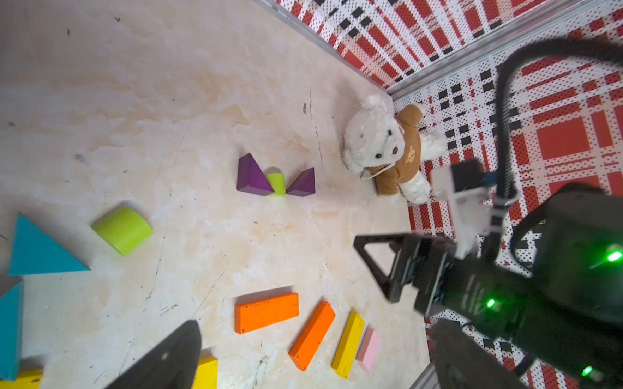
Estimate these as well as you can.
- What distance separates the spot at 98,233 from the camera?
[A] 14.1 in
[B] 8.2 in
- B
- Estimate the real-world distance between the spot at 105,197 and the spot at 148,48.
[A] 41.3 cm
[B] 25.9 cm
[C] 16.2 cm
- C
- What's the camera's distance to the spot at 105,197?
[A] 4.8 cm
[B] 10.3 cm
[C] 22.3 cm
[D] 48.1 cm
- C
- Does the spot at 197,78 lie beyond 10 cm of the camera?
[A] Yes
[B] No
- A
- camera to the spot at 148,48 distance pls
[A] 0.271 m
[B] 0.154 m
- A
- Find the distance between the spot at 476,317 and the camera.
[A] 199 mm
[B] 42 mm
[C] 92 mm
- A
